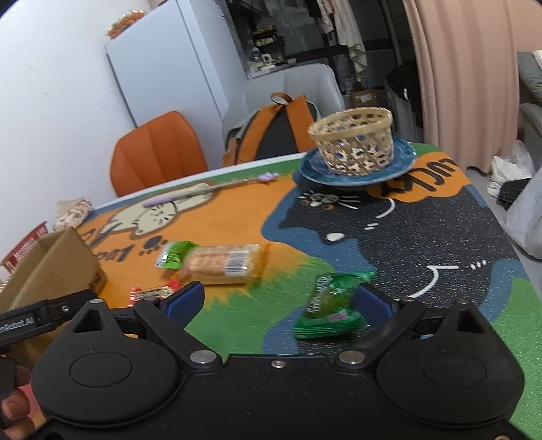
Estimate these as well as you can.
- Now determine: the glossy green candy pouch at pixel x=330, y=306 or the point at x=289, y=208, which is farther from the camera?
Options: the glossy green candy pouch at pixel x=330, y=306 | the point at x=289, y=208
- the point at x=289, y=208
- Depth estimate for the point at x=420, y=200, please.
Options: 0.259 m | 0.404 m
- 0.259 m
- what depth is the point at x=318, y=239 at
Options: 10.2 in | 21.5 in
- 10.2 in
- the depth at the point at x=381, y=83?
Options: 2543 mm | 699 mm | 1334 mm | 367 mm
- 2543 mm
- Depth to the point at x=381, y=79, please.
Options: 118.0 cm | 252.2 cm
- 252.2 cm
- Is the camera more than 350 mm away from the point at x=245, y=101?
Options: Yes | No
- Yes
